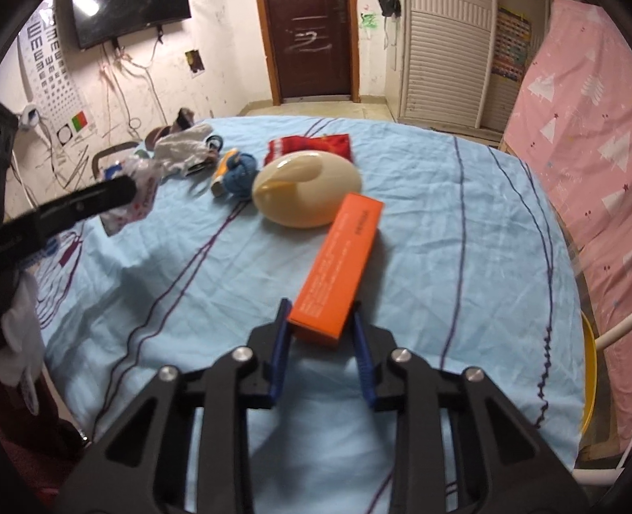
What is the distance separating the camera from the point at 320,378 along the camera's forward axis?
10.6 centimetres

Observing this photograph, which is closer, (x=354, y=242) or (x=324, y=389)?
(x=324, y=389)

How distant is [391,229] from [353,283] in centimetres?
6.8

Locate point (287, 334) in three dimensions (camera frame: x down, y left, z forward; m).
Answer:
(0.032, 0.012, 0.100)

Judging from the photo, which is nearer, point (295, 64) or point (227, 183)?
point (227, 183)

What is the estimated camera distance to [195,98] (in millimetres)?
1345

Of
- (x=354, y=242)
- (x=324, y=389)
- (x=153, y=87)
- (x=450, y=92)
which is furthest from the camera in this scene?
(x=450, y=92)

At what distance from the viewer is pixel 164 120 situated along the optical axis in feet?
3.57

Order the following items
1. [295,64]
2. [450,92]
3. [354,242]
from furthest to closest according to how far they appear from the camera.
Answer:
[295,64] → [450,92] → [354,242]

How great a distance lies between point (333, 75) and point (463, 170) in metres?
2.52

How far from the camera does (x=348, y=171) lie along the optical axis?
166 millimetres

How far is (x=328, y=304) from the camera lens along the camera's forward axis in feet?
0.35

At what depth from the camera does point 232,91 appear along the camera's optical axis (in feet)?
6.15

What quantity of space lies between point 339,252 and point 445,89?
210.6 centimetres

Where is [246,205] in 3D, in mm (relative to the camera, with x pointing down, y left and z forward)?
(-41, 55, 189)

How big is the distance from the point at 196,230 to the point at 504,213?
25.2cm

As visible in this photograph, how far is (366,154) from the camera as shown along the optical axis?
8.61 inches

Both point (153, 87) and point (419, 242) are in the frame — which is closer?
point (419, 242)

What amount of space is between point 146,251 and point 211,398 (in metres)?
0.16

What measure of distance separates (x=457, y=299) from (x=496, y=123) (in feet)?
8.04

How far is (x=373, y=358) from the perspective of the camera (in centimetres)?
8.0

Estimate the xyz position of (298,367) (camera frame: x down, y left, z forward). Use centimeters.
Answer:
(5.3, 0.9, 11.1)

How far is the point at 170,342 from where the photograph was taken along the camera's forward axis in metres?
0.12
